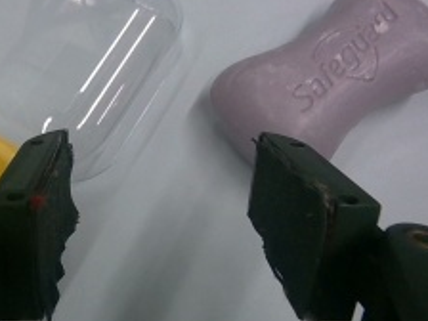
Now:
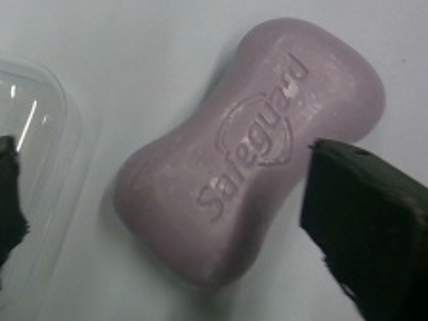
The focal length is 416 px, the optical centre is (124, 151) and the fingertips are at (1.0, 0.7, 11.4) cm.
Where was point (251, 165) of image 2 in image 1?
[340, 76]
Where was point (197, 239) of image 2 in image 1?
[287, 123]
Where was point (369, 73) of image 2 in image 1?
out of view
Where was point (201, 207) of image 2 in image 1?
[294, 99]
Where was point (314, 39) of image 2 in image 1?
out of view
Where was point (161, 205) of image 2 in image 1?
[260, 93]
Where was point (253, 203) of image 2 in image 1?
[338, 105]
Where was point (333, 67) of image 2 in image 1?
[419, 16]
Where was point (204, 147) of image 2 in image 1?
[302, 57]
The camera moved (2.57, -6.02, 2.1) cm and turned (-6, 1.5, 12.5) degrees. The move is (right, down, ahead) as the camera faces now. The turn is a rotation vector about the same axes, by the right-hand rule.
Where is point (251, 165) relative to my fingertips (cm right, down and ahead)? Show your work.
In image 1: (340, 76)
Lens distortion: small
Without the rotation = (340, 76) rotated by (6, -1.5, -12.5) degrees = (306, -14)
Disparity in y = -14 - 165 = -179 px
Pixels from centre = -14 - 151 = -165 px
Depth = (focal length * move down - pixels from centre * move ahead) / disparity = (416 * (-6.02) - (-165) * 2.1) / (-179) = (-2504.32 - (-346.5)) / (-179) = -2157.82 / (-179) = 12.1 cm
Right of the camera = (x - centre x) * depth / focal length = (251 - 124) * 12.1 / 416 = 3.7 cm
Down from the camera = (y - centre y) * depth / focal length = (165 - 151) * 12.1 / 416 = 0.4 cm
From the fingertips = (right, down, depth) - fingertips = (3.7, 0.4, 12.1) - (1.0, 0.7, 11.4) = (2.7, -0.3, 0.7) cm
Between the fingers? maybe
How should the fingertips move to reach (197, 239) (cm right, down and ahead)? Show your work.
In image 1: (287, 123)
Lens distortion: small
Without the rotation = (287, 123) rotated by (6, -1.5, -12.5) degrees = (263, 46)
Disparity in y = 46 - 239 = -193 px
Pixels from centre = 46 - 151 = -105 px
Depth = (focal length * move down - pixels from centre * move ahead) / disparity = (416 * (-6.02) - (-105) * 2.1) / (-193) = (-2504.32 - (-220.5)) / (-193) = -2283.82 / (-193) = 11.8 cm
Right of the camera = (x - centre x) * depth / focal length = (197 - 124) * 11.8 / 416 = 2.1 cm
Down from the camera = (y - centre y) * depth / focal length = (239 - 151) * 11.8 / 416 = 2.5 cm
From the fingertips = (right, down, depth) - fingertips = (2.1, 2.5, 11.8) - (1.0, 0.7, 11.4) = (1.1, 1.8, 0.4) cm
Between the fingers? no
